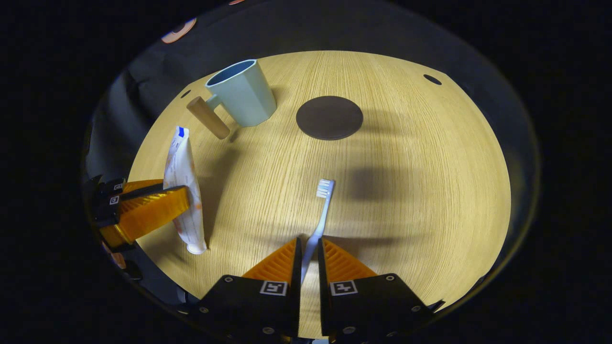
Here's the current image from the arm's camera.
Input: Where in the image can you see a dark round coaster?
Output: (329, 117)
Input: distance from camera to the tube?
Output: 11 centimetres
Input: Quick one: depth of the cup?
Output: 14 centimetres
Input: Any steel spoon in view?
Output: no
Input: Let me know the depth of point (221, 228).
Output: 15 centimetres
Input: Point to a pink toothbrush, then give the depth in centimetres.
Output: not in the image
